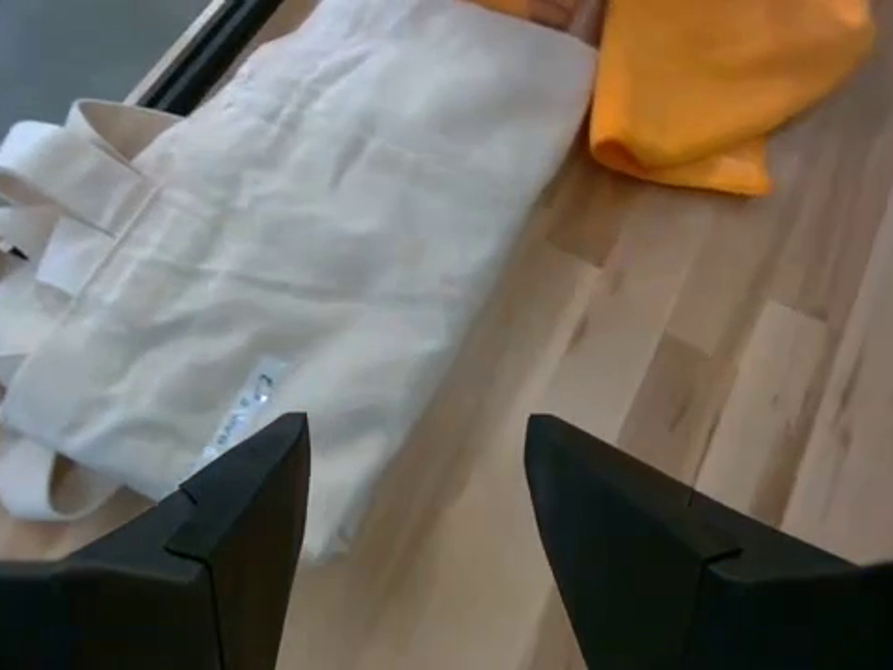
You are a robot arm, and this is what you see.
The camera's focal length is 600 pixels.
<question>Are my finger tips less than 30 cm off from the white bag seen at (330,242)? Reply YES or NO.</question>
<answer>YES</answer>
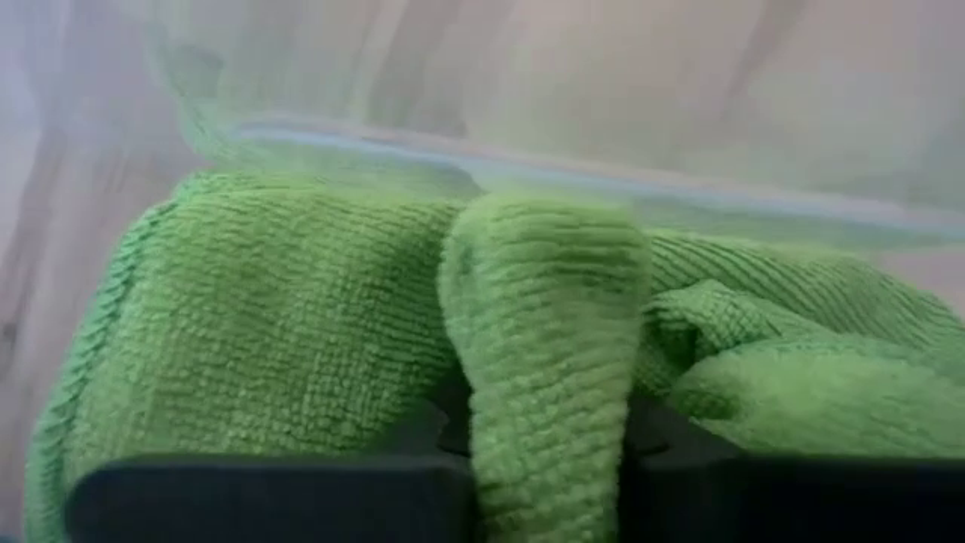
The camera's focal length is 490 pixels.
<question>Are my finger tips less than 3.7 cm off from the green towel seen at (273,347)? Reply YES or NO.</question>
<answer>NO</answer>
